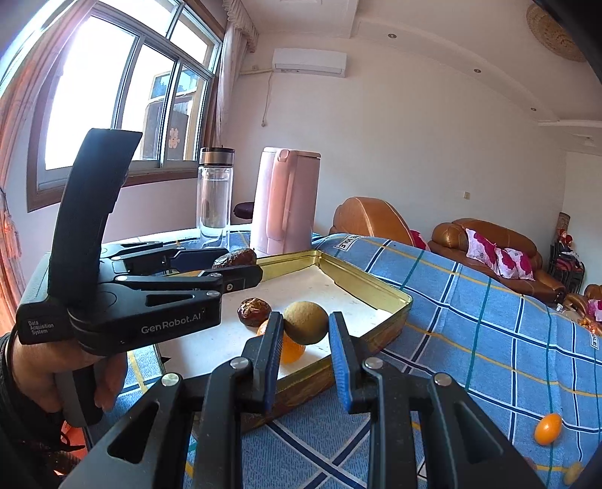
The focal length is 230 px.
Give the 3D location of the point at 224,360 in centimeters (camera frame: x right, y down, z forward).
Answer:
(-7.7, 9.9, 20.0)

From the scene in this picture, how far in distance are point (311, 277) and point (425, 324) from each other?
20.0cm

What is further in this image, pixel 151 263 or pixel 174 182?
pixel 174 182

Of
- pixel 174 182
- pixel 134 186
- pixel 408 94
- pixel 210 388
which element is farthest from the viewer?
pixel 408 94

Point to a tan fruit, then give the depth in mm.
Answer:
[306,322], 119 mm

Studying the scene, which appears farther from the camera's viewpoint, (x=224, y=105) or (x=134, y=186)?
(x=224, y=105)

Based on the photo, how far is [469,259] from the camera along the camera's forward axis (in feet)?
5.956

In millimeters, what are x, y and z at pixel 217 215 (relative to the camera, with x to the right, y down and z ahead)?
(-151, -76, 383)

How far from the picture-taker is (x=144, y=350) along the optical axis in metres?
0.188

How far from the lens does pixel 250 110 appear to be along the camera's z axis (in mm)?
2133

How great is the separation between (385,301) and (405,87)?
2.767 m

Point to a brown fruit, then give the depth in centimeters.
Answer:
(254, 311), 25.5 centimeters

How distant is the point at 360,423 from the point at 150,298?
0.593ft

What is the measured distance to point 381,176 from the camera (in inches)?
91.26

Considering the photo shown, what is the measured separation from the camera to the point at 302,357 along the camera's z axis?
222 millimetres

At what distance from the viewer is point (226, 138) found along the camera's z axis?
2.179 metres

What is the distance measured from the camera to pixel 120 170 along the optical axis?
0.070 m

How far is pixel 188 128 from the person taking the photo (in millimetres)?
1786

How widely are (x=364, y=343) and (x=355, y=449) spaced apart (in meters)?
0.117
